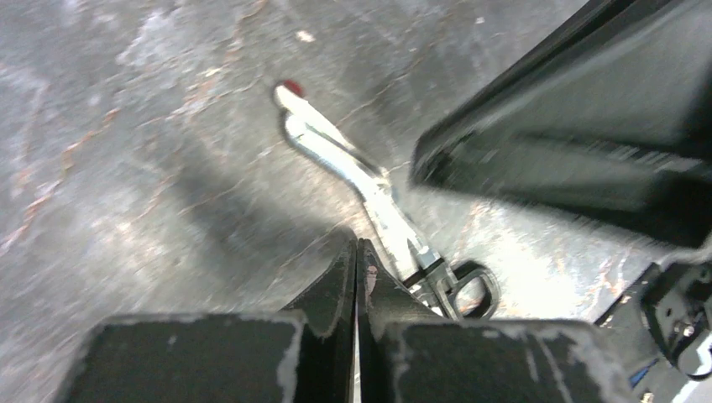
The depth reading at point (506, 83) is 4.1 inches.
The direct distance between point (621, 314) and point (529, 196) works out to 7.5 inches.
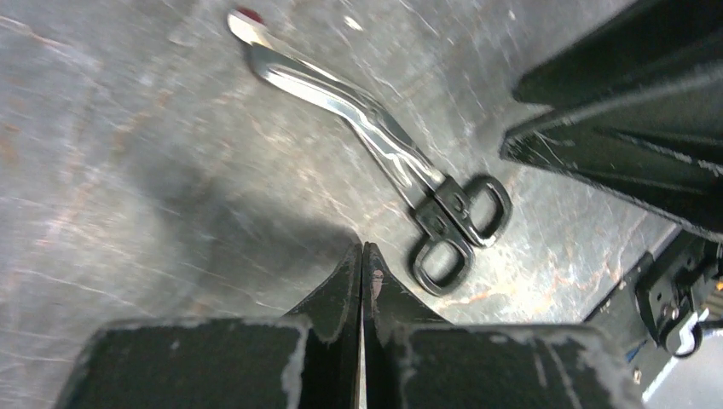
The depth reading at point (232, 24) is 4.6 inches.
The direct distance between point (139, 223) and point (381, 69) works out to 4.0 inches.
